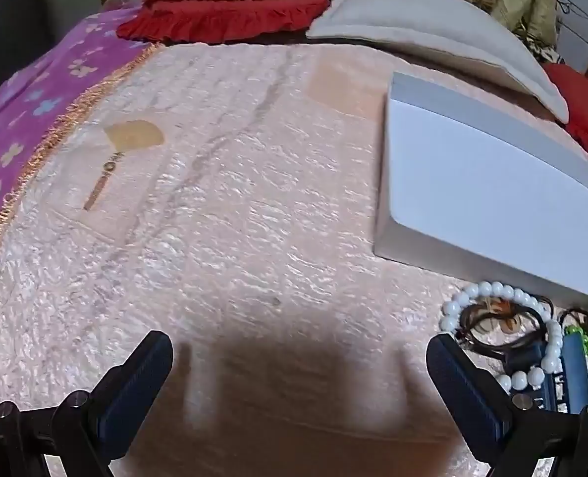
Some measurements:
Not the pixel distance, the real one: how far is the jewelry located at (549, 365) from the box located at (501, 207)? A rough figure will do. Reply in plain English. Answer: Measured in 3D, the distance from the jewelry located at (549, 365) to the box located at (501, 207) is 14 centimetres.
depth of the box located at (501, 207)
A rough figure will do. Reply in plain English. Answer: The scene depth at the box located at (501, 207) is 21 centimetres.
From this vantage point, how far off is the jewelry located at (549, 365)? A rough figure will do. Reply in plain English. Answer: The jewelry located at (549, 365) is at a depth of 10 centimetres.
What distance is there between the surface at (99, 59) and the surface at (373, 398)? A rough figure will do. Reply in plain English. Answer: The real-world distance between the surface at (99, 59) and the surface at (373, 398) is approximately 55 centimetres.
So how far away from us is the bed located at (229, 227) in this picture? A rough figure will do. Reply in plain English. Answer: The bed located at (229, 227) has a depth from the camera of 18 centimetres.
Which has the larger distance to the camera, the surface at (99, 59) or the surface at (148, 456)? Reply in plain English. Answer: Between the surface at (99, 59) and the surface at (148, 456), the greater distance from the camera belongs to the surface at (99, 59).
